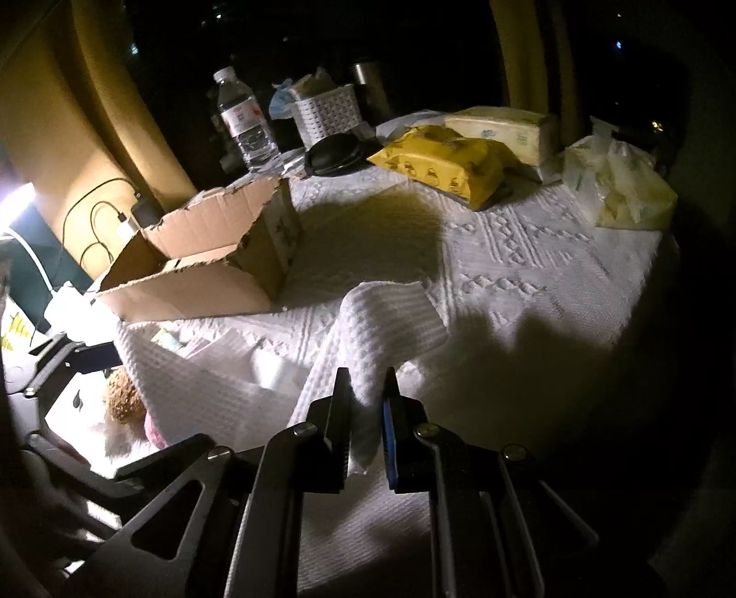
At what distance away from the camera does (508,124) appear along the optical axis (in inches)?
8.96

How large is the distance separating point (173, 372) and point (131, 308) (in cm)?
19.0

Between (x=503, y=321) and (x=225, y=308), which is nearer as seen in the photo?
(x=503, y=321)

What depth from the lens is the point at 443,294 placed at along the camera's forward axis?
195 millimetres

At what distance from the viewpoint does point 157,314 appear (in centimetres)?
24.5

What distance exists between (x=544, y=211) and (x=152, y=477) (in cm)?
34.0

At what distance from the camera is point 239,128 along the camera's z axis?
13.97 inches

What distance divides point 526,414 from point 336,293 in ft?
0.526

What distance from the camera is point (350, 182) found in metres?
0.348

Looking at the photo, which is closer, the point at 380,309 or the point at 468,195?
the point at 380,309

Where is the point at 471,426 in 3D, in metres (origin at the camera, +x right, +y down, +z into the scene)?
(0.057, 0.067, 0.134)

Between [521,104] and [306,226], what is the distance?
627mm

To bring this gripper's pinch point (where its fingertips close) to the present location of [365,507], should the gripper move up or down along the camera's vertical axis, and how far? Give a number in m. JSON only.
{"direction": "down", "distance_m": 0.070}

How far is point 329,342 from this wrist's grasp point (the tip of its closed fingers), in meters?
0.031

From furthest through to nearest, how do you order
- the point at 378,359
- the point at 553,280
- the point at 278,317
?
the point at 278,317
the point at 553,280
the point at 378,359

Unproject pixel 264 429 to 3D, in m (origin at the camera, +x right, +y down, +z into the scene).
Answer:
(-0.052, 0.068, 0.132)

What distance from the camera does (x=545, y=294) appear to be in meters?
0.171

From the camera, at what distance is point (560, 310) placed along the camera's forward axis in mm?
159

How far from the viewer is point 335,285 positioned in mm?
228

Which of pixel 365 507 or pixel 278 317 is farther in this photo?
pixel 278 317

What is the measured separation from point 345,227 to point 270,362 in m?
0.155

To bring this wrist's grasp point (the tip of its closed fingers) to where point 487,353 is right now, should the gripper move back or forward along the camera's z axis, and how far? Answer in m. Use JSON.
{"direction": "forward", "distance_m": 0.029}

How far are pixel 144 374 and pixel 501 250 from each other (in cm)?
26.4

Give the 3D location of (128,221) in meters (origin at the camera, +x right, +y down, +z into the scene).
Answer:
(-0.403, -0.135, 0.344)

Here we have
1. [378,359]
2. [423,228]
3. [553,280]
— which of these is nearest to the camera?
[378,359]

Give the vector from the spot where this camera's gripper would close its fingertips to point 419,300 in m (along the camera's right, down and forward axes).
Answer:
(0.027, -0.037, 0.011)

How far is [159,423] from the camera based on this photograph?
4.65 inches
